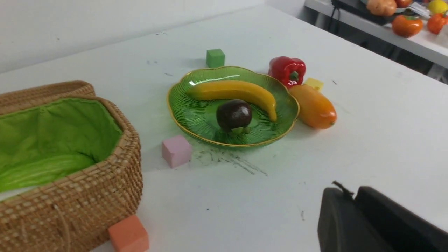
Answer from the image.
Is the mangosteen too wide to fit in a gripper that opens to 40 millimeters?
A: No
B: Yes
B
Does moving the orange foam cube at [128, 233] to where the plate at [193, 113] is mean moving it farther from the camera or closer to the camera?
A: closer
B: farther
B
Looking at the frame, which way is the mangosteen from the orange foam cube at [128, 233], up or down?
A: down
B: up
B
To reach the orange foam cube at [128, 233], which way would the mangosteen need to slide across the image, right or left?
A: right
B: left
B
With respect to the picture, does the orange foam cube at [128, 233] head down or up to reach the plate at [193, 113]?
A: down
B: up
B
